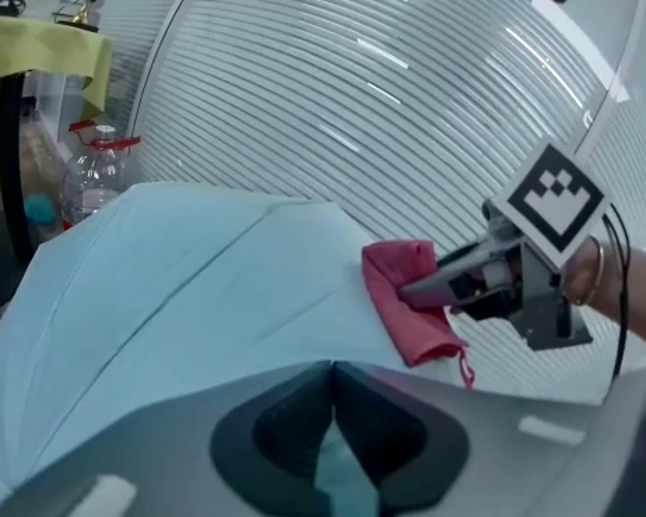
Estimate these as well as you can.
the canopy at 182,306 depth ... 141 millimeters
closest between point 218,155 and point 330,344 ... Point 330,344
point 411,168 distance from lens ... 393 millimeters
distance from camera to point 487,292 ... 146 millimeters
